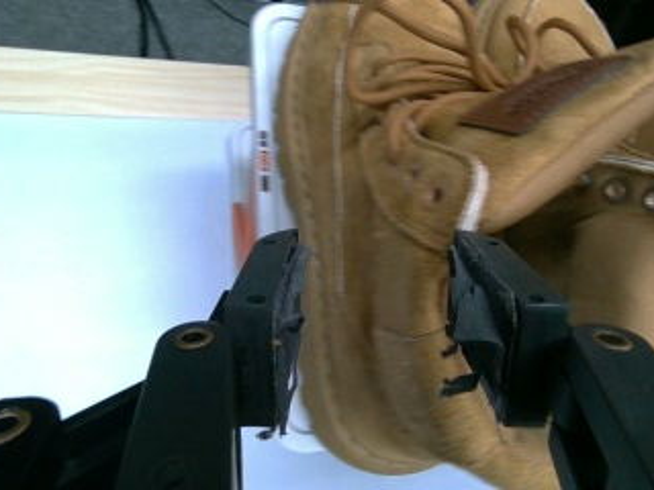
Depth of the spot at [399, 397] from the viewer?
The spot at [399, 397] sits about 13.4 cm away.
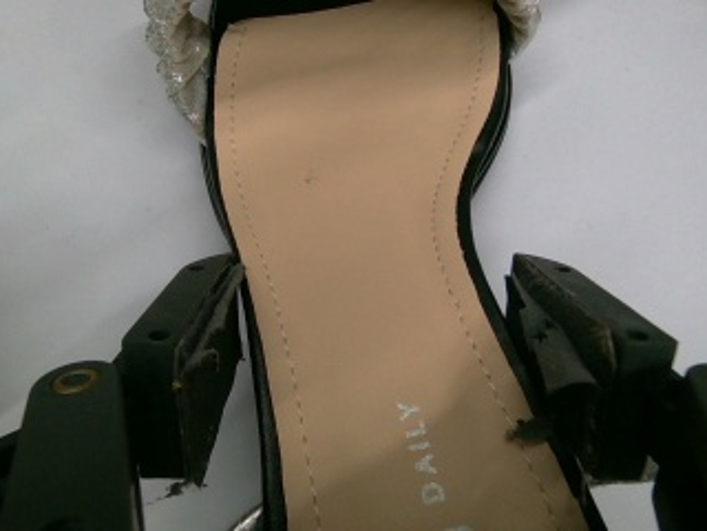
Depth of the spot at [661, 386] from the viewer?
The spot at [661, 386] sits about 6.7 cm away.
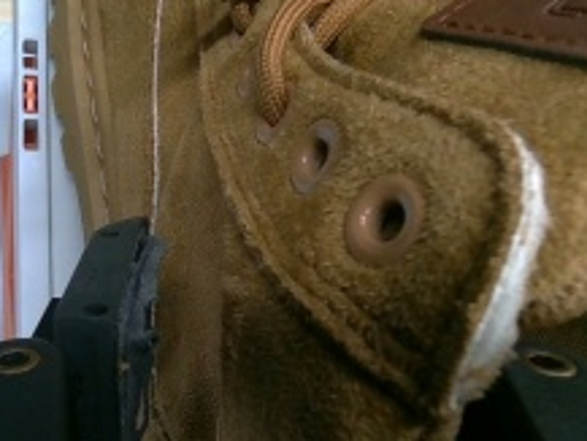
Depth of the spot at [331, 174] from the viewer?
The spot at [331, 174] sits about 7.5 cm away.
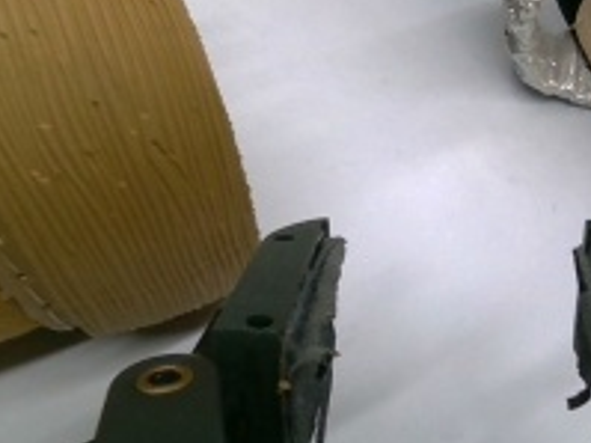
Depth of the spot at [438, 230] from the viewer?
The spot at [438, 230] sits about 17.8 cm away.
